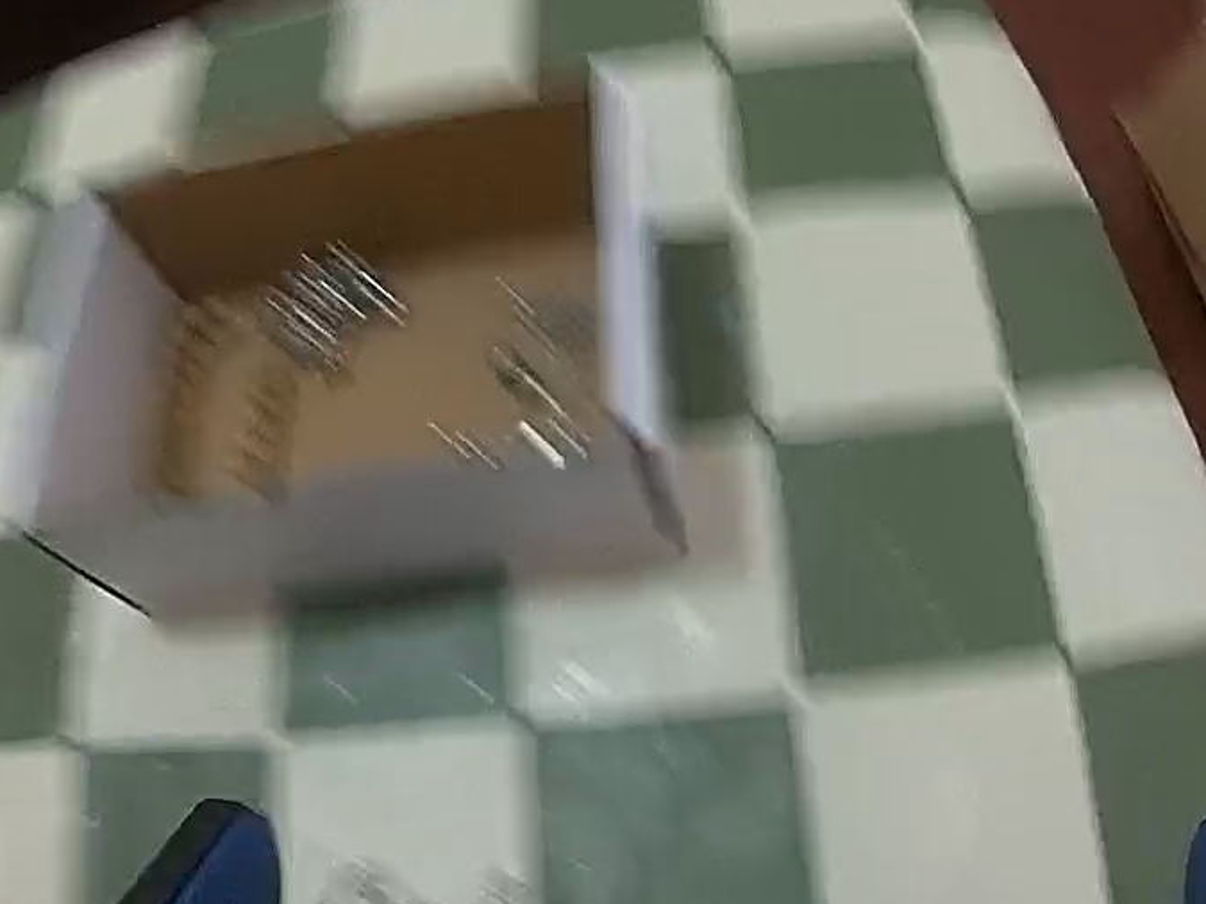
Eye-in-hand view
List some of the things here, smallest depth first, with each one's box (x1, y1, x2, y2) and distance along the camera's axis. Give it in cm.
- metal clip: [490, 347, 590, 468]; 32.8 cm
- cardboard box: [0, 75, 681, 616]; 33.1 cm
- metal clip: [500, 279, 599, 363]; 34.2 cm
- metal clip: [261, 282, 348, 375]; 34.8 cm
- metal clip: [309, 243, 407, 327]; 35.0 cm

